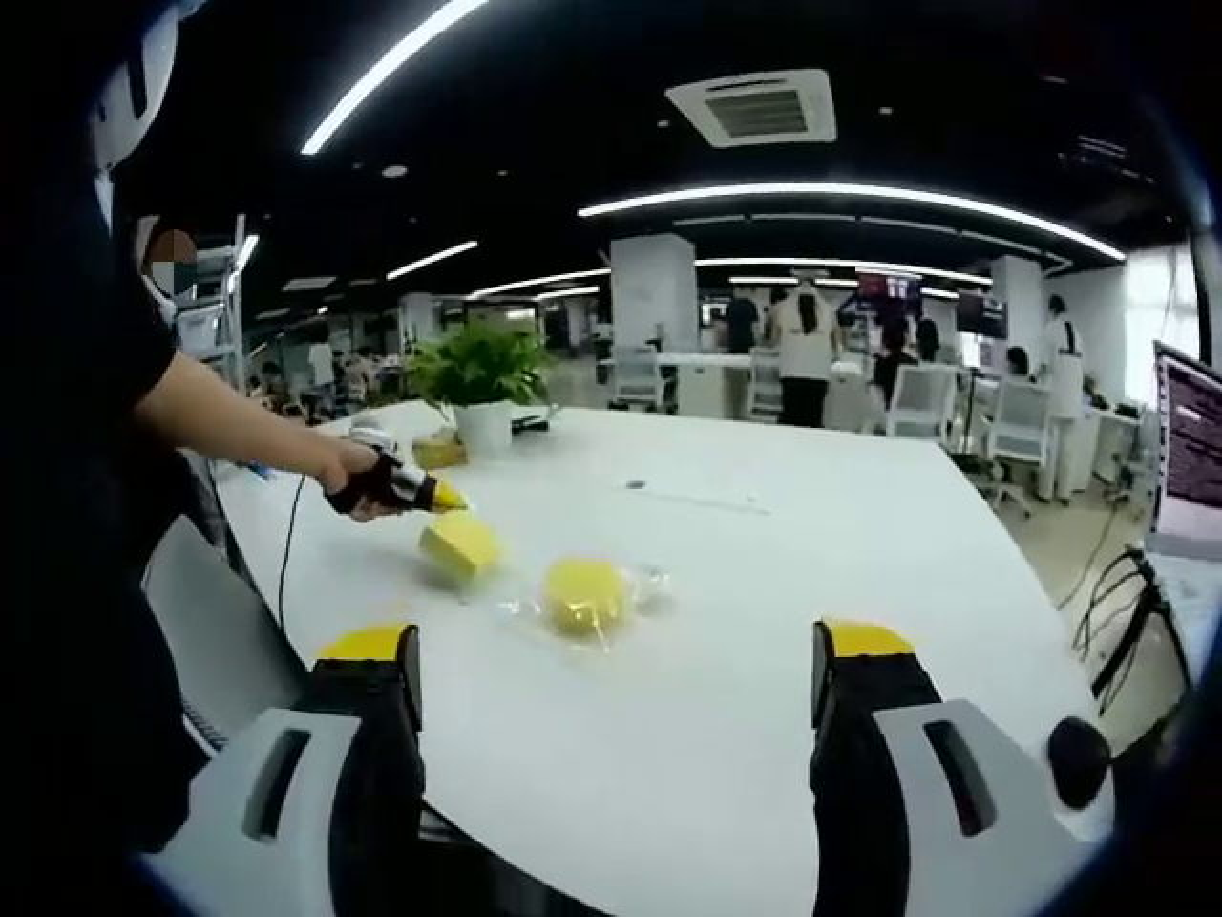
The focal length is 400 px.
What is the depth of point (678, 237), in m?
5.217
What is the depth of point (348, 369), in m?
4.482
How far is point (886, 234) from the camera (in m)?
4.279
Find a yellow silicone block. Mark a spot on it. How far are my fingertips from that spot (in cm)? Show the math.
Where the fingertips would meet: at (647, 616), depth ≈ 12.8 cm
Yellow silicone block: at (583, 591), depth ≈ 37.8 cm
Ahead = object depth - fingertip depth = 37.8 - 12.8 = 25.0 cm
Right of the fingertips ≈ -4.1 cm
Down from the fingertips ≈ 8.1 cm
Total distance = sqrt(ahead^2 + right^2 + down^2) = sqrt(25.0^2 + (-4.1)^2 + 8.1^2) = 26.6 cm
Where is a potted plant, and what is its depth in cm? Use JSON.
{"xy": [482, 371], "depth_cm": 86.7}
